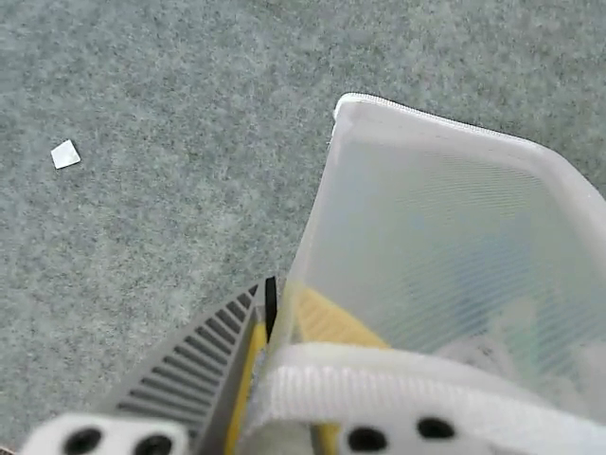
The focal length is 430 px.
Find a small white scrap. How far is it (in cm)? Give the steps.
Location: (65, 154)
Edge pixels: (52, 161), (76, 149)
Size in pixels = sqrt((76 - 52)^2 + (161 - 149)^2) = 27 px
Actual size ≈ 1.5 cm
Depth = focal length * actual size / size in pixels = 430 * 1.5 / 27 = 23.9 cm
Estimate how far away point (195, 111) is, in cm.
22.8
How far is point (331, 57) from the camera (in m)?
0.225
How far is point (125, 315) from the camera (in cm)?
24.6
